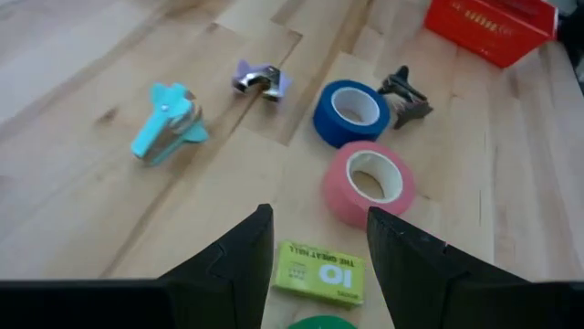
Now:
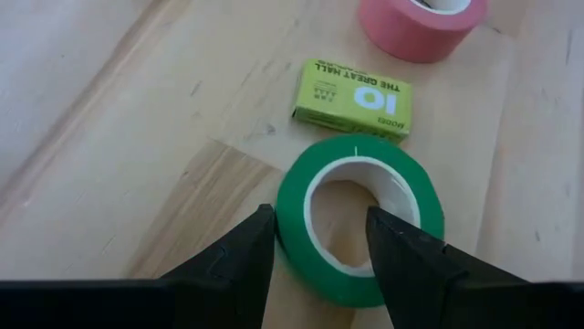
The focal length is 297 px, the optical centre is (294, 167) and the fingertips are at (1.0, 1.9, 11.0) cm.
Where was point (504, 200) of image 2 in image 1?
out of view
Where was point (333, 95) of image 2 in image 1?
[303, 274]
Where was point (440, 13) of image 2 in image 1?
[381, 201]
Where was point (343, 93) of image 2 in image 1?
[311, 271]
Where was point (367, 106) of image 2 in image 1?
[329, 281]
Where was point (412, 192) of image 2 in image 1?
out of view
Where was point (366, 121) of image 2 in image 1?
[328, 294]
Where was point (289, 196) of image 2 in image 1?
out of view
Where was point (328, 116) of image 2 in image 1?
[300, 291]
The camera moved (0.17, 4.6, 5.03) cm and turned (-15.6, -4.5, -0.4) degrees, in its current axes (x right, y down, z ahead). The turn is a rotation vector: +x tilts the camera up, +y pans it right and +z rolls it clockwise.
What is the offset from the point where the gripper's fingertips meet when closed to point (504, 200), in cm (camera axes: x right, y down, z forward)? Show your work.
Match in image 1: out of view, so can't triangulate
Depth ≈ 14.6 cm
Right of the camera ≈ 10.5 cm
Down from the camera ≈ 1.7 cm
Offset = (right, down, depth) − fingertips = (10.5, 1.7, 14.6) − (1.0, 1.9, 11.0) = (9.5, -0.2, 3.6) cm
Would closing now pinch that exact spot? no
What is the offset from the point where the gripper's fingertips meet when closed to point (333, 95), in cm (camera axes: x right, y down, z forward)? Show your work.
Match in image 1: (303, 274)
Lens distortion: small
With the camera's turn undone = (303, 274) rotated by (15.6, 4.5, 0.4) degrees = (325, 189)
Parallax in y = 189 − 95 = 94 px
Pixels from centre = 189 − 167 = 22 px
Depth = (focal length × move down − pixels from centre × move ahead) ÷ parallax = (297 × 4.6 − 22 × 5.03) ÷ 94 = (1366.2 − 110.66) ÷ 94 = 1255.54 ÷ 94 = 13.4 cm
Right of the camera = (x − centre x) × depth ÷ focal length = (333 − 294) × 13.4 ÷ 297 = 1.8 cm
Down from the camera = (y − centre y) × depth ÷ focal length = (95 − 167) × 13.4 ÷ 297 = -3.2 cm
Offset = (right, down, depth) − fingertips = (1.8, -3.2, 13.4) − (1.0, 1.9, 11.0) = (0.8, -5.1, 2.4) cm
Would closing now pinch that exact spot? no
